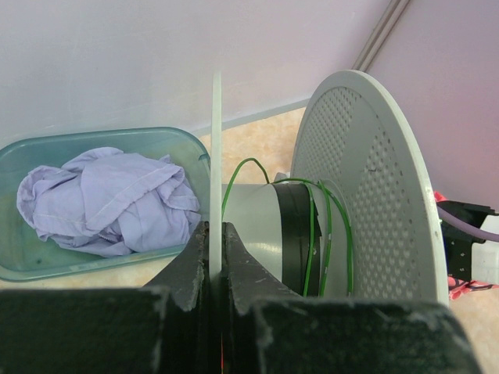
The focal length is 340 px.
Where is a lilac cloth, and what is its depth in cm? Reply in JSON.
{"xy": [113, 205], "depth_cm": 52.3}
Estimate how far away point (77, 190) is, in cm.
52.6
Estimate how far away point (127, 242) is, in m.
0.535
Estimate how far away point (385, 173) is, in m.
0.122
